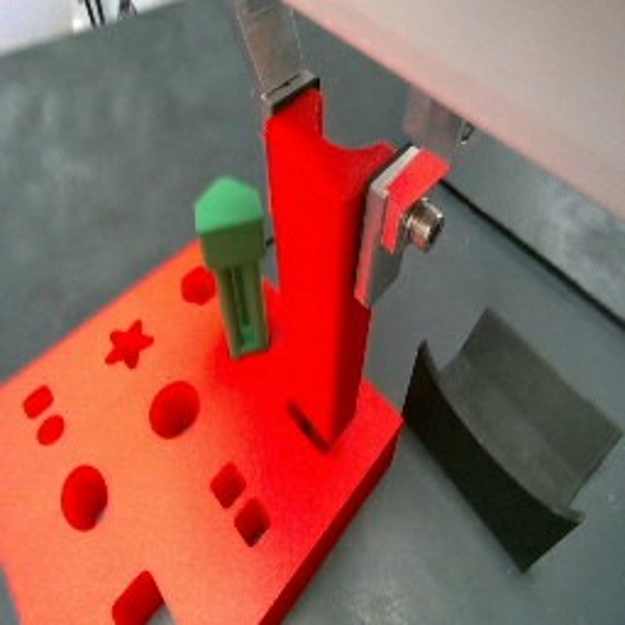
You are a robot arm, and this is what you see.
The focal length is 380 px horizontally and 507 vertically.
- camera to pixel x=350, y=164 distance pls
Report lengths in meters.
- 0.123 m
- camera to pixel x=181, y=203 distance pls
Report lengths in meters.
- 0.393 m
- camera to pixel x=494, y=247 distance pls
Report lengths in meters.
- 0.435 m
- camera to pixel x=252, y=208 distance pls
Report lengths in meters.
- 0.231 m
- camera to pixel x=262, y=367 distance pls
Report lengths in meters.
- 0.296 m
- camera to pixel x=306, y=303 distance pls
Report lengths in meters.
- 0.166 m
